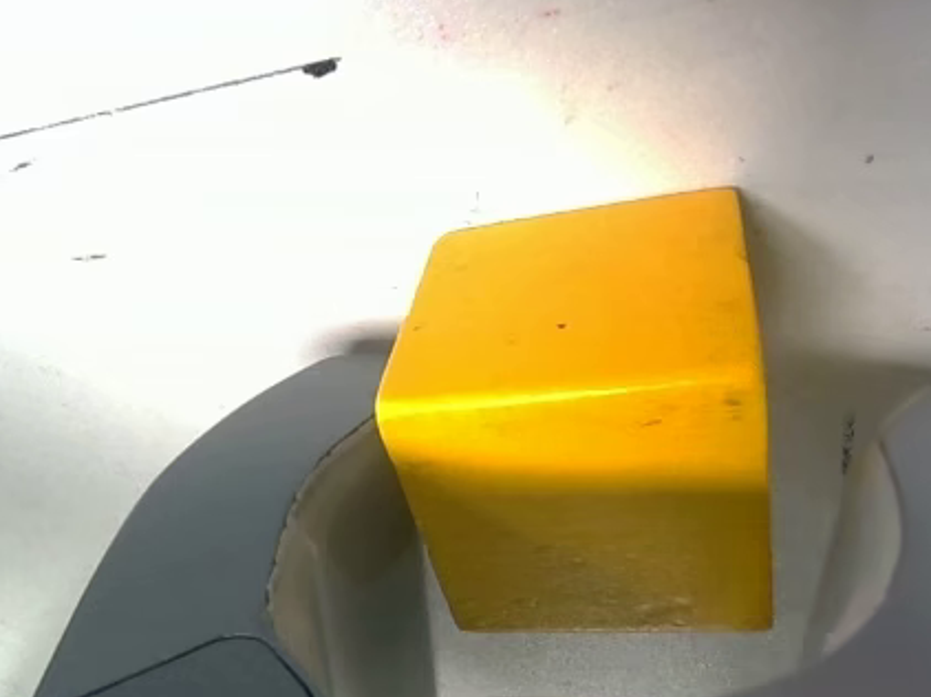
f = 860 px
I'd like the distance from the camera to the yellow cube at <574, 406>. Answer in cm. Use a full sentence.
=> Measured from the camera, the yellow cube at <574, 406> is 8.7 cm away.
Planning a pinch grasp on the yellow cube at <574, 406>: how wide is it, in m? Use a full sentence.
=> The yellow cube at <574, 406> measures 0.039 m across.
